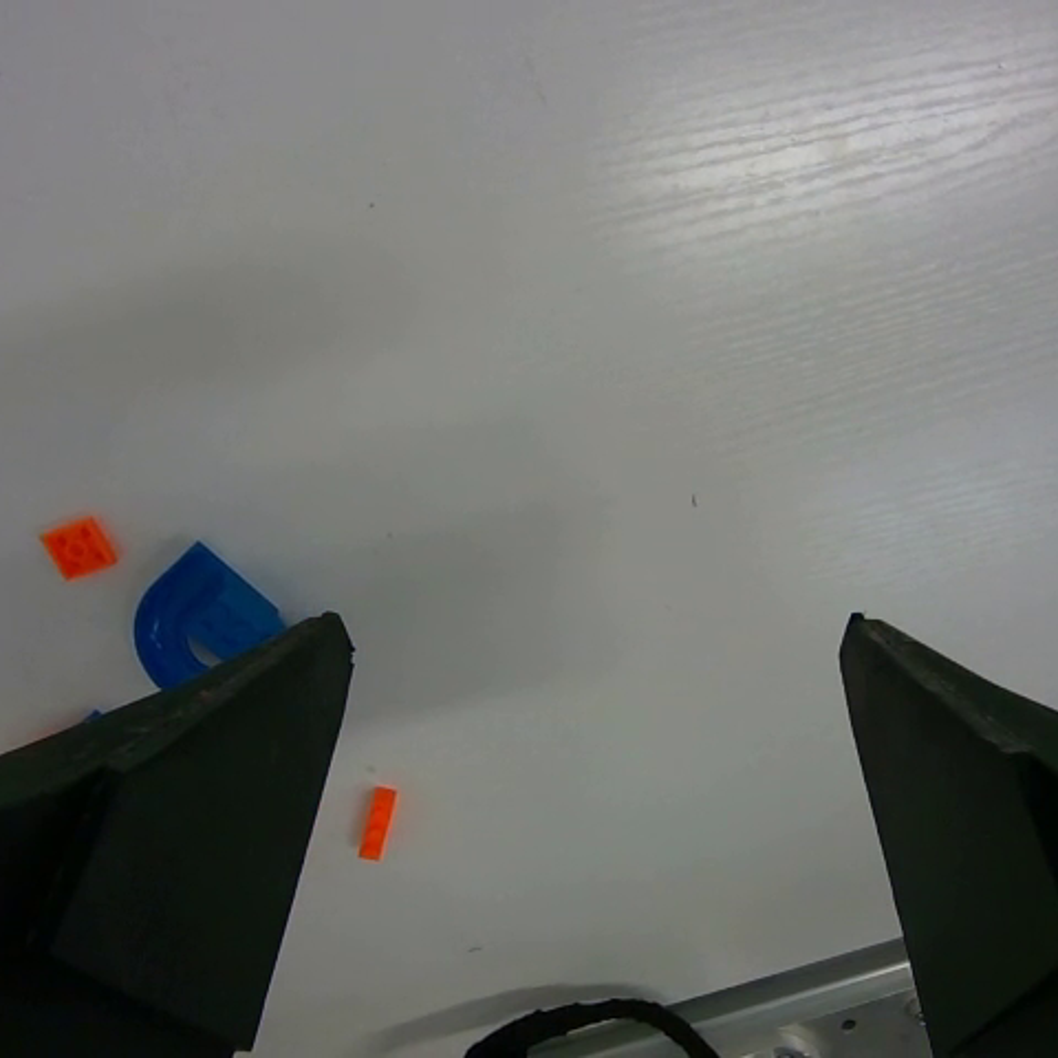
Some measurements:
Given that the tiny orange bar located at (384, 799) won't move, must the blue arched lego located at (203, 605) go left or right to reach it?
right
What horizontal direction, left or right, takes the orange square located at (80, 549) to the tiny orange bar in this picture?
right
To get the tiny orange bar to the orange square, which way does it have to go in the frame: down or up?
up
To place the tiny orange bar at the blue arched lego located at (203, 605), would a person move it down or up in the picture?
up
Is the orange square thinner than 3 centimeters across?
yes
